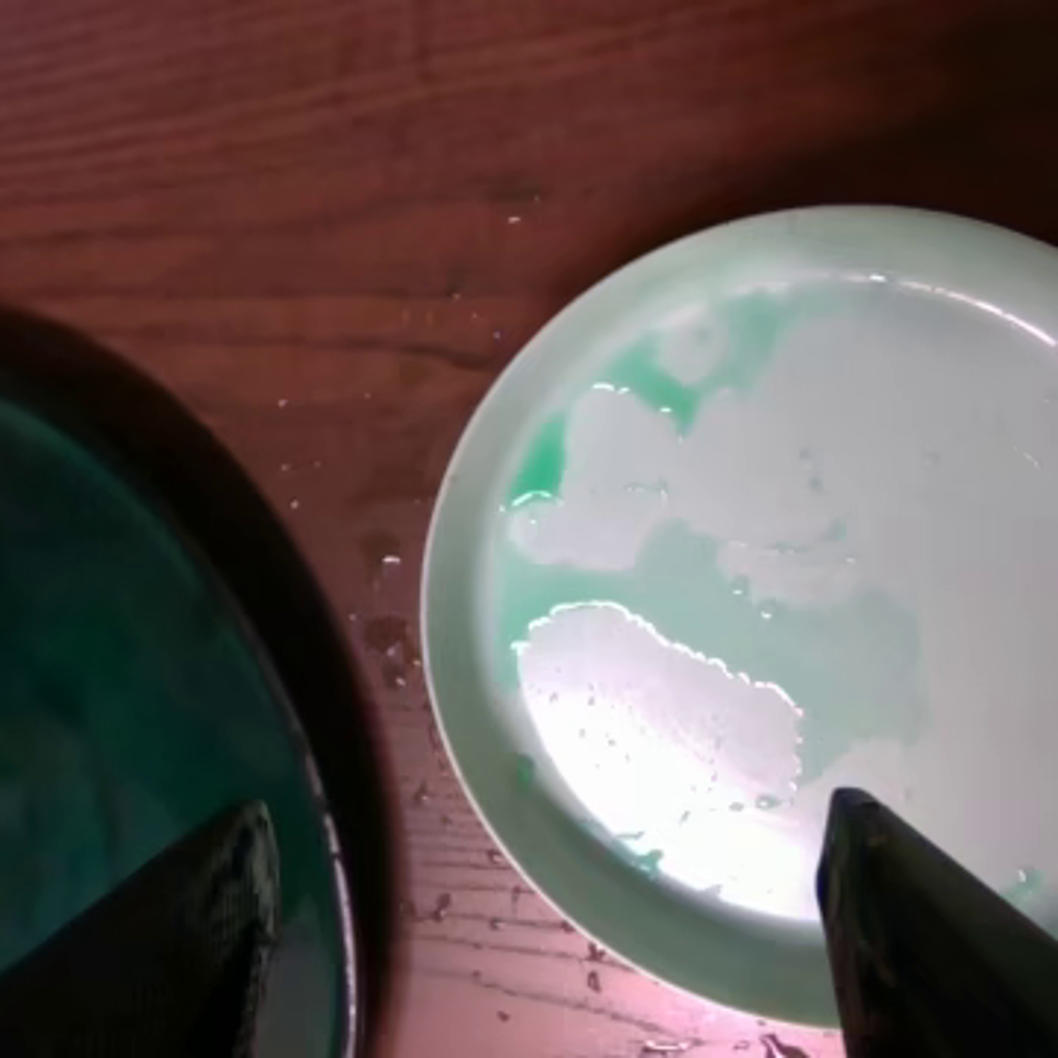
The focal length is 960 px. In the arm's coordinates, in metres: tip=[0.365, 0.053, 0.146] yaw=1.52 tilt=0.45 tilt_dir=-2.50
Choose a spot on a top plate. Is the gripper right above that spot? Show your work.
Top plate: pixel (871, 530)
Going straight down, the gripper lands at: (713, 619)
Gap right in the image ≈ 0.036 m
Gap up in the image ≈ 0.024 m
Image right, in the arm's axes = (cos(yaw), sin(yaw)) = (cos(1.52), sin(1.52)) = (0.051, 0.999)
Image up, in the arm's axes = (-sin(yaw), cos(yaw)) = (-0.999, 0.051)
Move = gap right × image right + gap up × image up = 0.036 × (0.051, 0.999) + 0.024 × (-0.999, 0.051) = (-0.022, 0.037) m
Target = tip + move = (0.365, 0.053) + (-0.022, 0.037) = (0.343, 0.090) m
Length of the move = √((-0.022)² + 0.037²) = 0.043 m
Lined up (within 0.02 m)? 0.043 ≥ 0.02, so no
